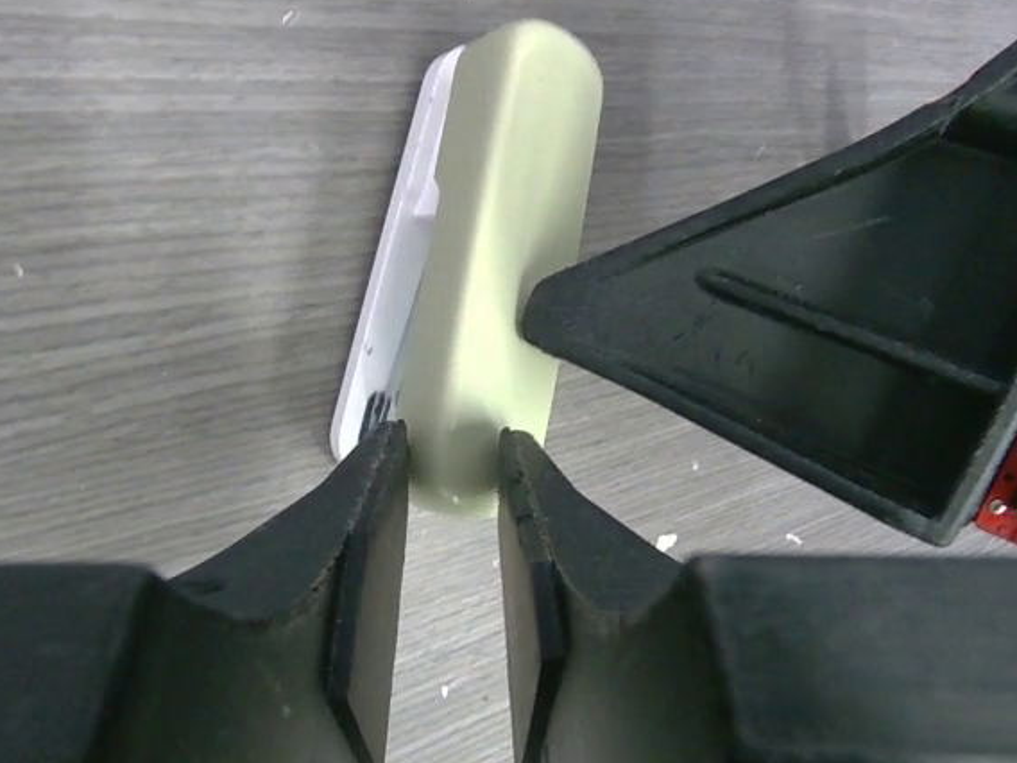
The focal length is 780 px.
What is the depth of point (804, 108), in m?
0.26
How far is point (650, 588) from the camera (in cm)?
7.3
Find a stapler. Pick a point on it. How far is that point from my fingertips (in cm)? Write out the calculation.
Where the fingertips would meet: pixel (448, 445), depth ≈ 14.9 cm
Stapler: pixel (502, 221), depth ≈ 15.2 cm
Forward = object depth − fingertip depth = 15.2 − 14.9 = 0.3 cm
Right of the fingertips ≈ 1.0 cm
Down from the fingertips ≈ -4.4 cm
Total distance = √(forward² + right² + down²) = √(0.3² + 1.0² + (-4.4)²) = 4.5 cm
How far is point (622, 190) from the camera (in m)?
0.22
